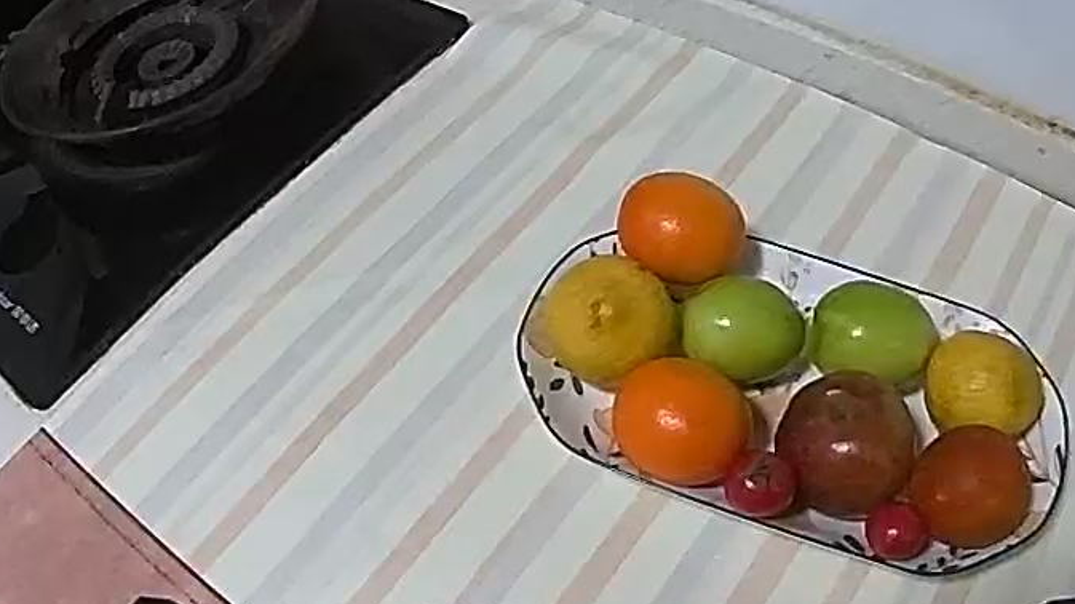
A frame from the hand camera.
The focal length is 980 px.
Q: If this photo were turned upside down, would the dark red-green fruit at pixel (848, 441) show up to the left or right of the yellow citrus at pixel (601, 321)?
A: left
Q: Between the gas hob at pixel (122, 130) and the yellow citrus at pixel (601, 321), which has the smaller pixel column number, counting from the image's left edge: the yellow citrus at pixel (601, 321) or the gas hob at pixel (122, 130)?
A: the gas hob
Q: Hooking the dark red-green fruit at pixel (848, 441) and towing it rightward across the picture would take it which way, toward the centre or away from the centre?
A: away from the centre
Q: If this picture were rotated 90 degrees counterclockwise, which of the deep orange fruit at pixel (971, 484) or the gas hob at pixel (122, 130) would be further left?
A: the gas hob
Q: If the deep orange fruit at pixel (971, 484) were pushed a little toward the left edge of the frame, would it get farther from the centre?
A: no
Q: In OpenGL-style texture coordinates with v = 0 at the bottom of the image, which has the smaller v, the deep orange fruit at pixel (971, 484) or the gas hob at pixel (122, 130)?
A: the deep orange fruit
